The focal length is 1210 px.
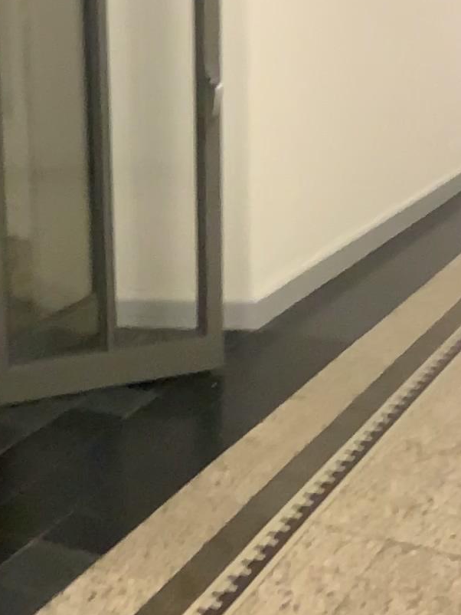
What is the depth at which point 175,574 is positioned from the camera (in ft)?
9.60

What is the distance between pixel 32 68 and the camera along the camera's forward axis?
4.68 m

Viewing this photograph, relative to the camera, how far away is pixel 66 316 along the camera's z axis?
14.4 feet

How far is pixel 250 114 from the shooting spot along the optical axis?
14.8ft

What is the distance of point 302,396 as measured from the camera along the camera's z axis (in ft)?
13.1

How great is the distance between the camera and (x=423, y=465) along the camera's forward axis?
11.6 feet

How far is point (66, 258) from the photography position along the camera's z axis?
185 inches

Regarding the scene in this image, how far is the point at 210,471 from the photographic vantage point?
3.48 metres
